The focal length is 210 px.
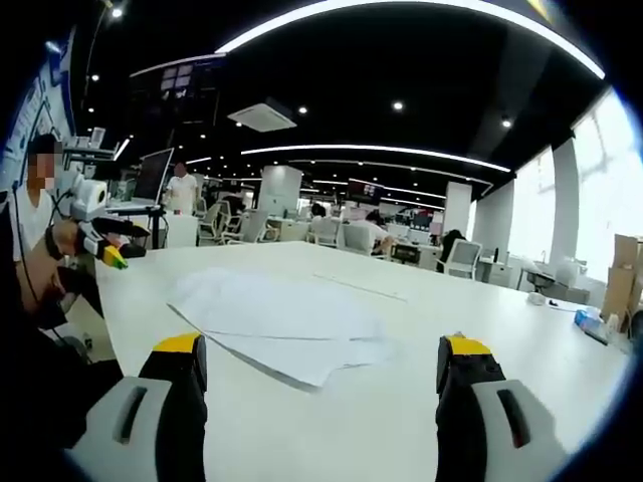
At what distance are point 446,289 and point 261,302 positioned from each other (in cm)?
65.8

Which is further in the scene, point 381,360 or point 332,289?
point 332,289

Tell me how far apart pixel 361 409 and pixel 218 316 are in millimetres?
255

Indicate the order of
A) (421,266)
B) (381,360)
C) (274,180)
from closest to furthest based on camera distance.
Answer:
(381,360)
(421,266)
(274,180)

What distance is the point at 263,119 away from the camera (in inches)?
123.34

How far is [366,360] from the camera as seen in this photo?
254 mm

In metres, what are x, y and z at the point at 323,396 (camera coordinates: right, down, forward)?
(0.001, 0.165, 0.187)

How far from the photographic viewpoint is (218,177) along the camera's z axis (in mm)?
5347

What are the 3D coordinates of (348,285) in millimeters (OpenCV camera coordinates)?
(76, 121, 605)

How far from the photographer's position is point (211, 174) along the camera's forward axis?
17.473 ft

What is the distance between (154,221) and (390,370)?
1.08 m

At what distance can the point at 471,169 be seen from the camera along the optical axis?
4.07 m

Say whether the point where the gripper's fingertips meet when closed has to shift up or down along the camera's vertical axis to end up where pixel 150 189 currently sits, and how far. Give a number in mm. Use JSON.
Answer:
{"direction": "up", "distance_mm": 293}

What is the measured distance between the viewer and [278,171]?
5.40 m

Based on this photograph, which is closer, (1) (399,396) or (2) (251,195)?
(1) (399,396)

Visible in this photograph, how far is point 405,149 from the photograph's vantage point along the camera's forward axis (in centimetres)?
380.1

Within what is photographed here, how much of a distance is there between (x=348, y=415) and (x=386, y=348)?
151 millimetres

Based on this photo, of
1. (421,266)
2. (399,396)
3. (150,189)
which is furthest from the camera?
(421,266)

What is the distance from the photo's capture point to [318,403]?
6.89 inches

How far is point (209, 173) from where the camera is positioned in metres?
5.32

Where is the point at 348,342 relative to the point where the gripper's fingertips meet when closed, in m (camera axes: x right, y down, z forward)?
(0.029, 0.096, 0.171)

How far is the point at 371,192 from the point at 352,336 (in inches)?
123.85

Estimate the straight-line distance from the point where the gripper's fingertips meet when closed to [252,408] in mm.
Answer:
132

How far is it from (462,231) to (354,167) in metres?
3.50

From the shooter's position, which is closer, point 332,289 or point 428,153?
point 332,289

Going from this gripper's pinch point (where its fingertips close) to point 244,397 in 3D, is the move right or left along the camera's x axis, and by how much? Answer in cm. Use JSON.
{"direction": "left", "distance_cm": 9.0}

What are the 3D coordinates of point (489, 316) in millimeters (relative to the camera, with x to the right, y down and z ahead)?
(477, 206, 433)
